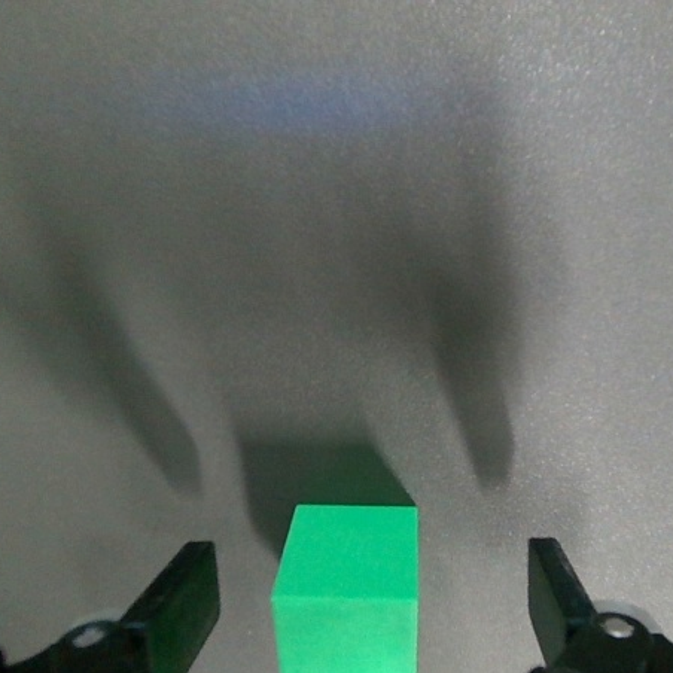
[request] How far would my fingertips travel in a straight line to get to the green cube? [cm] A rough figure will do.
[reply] about 3 centimeters
